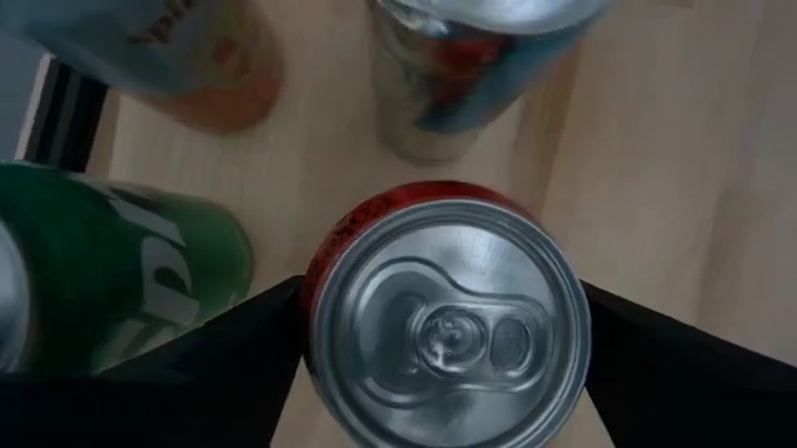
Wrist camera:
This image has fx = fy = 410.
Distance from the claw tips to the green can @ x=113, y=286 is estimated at 7.8 centimeters.
